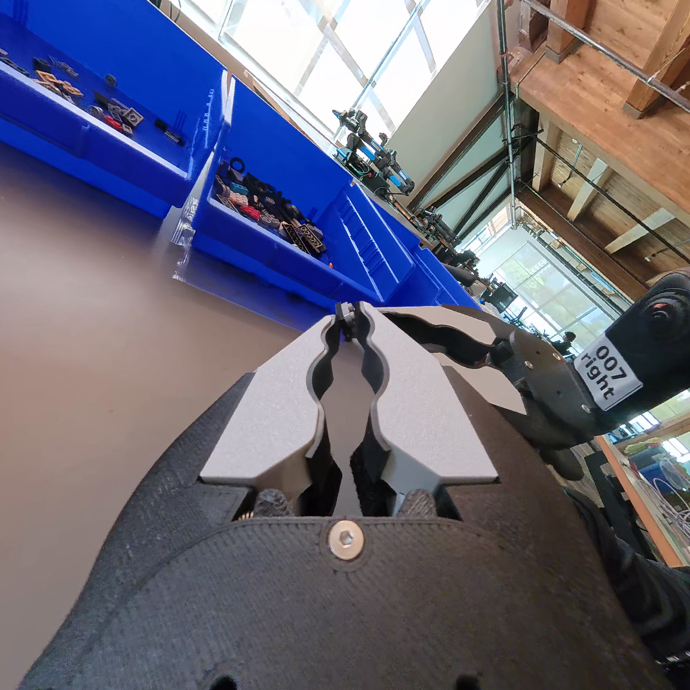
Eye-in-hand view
How far away from the viewer does the point at <528, 97> sit? Around 3.97 meters.
Can you tell how far the point at <194, 415> is from the camera? Around 0.16 meters.
I'd like the distance from the camera to the point at <563, 143>. Around 4.93 meters.
Guess how far the point at <199, 190> is from the lens. Around 0.33 meters.
Could you check which is nearer to the camera, the point at <499, 463> or the point at <432, 87>? The point at <499, 463>.
How far off is the point at <538, 140> from whoever took this picture? Around 4.92 meters.
